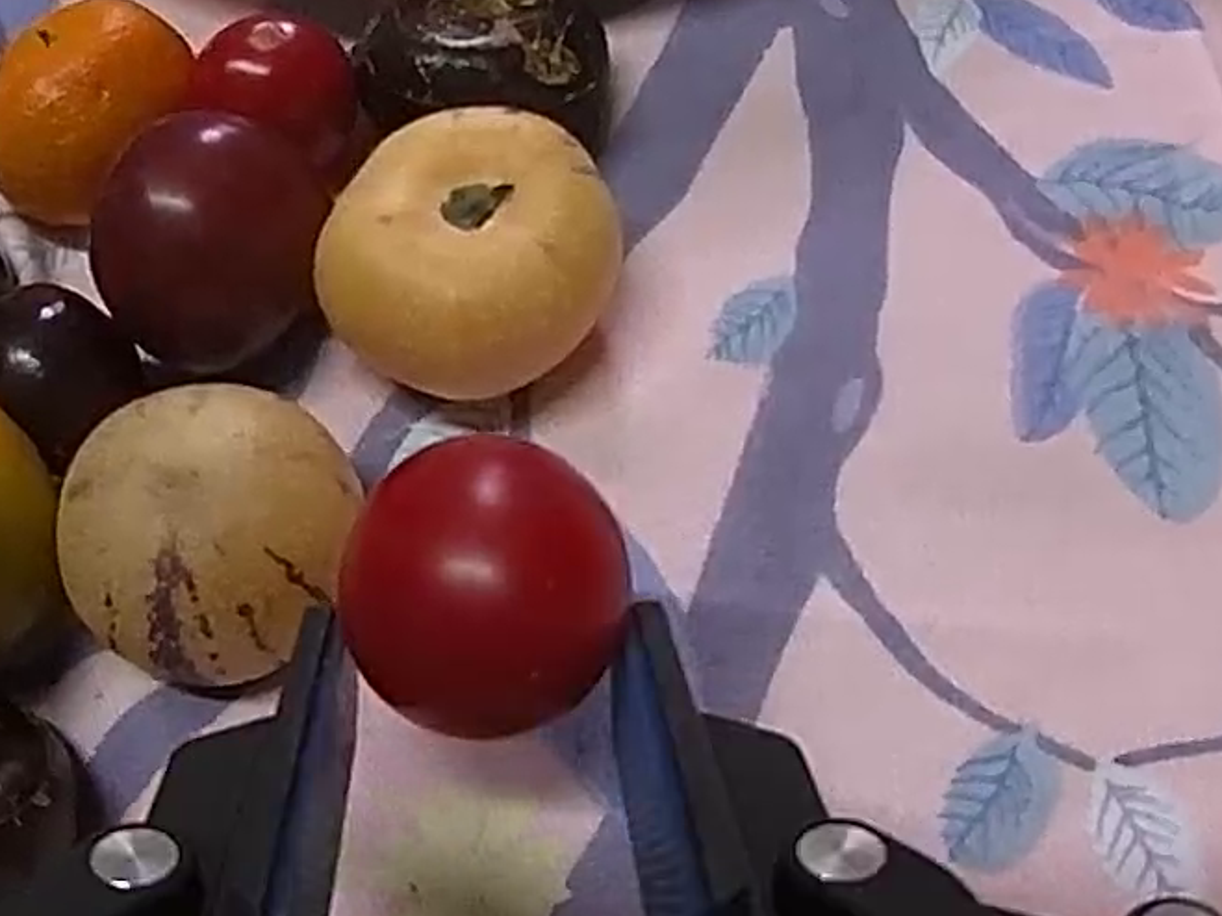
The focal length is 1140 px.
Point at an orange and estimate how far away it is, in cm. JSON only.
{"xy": [99, 65], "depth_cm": 19.2}
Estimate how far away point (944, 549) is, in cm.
15.1
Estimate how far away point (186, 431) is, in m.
0.141
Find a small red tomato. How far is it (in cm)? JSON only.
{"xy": [481, 594], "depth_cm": 10.4}
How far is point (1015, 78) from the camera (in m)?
0.199
